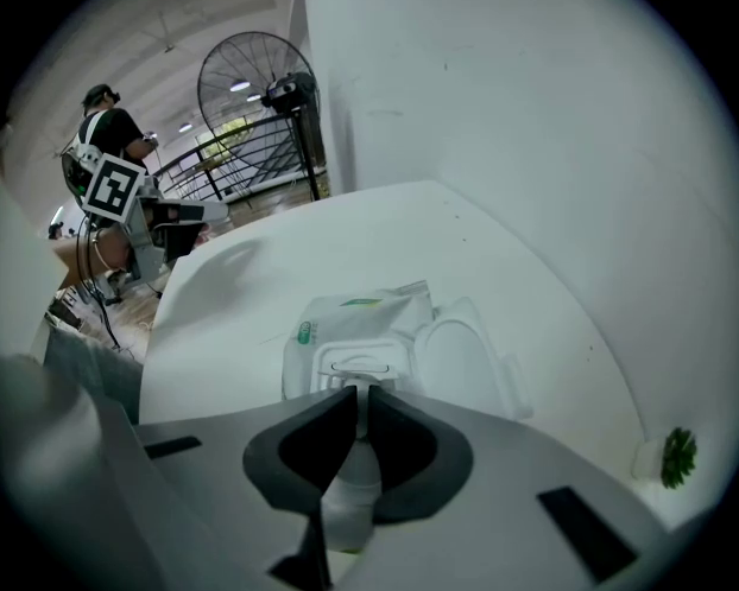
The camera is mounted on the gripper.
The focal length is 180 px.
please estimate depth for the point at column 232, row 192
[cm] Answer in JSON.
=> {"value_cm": 202.4}
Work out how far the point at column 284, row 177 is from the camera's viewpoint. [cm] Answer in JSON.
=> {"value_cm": 228.8}
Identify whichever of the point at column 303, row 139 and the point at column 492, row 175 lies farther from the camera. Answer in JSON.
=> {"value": "point at column 303, row 139"}
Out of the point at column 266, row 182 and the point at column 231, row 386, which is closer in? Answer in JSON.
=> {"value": "point at column 231, row 386"}
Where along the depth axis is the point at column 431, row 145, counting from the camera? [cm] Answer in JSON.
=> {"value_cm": 33.0}
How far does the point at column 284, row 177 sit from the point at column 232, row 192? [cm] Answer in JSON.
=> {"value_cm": 80.8}
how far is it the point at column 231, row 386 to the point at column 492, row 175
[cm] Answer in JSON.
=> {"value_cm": 45.3}
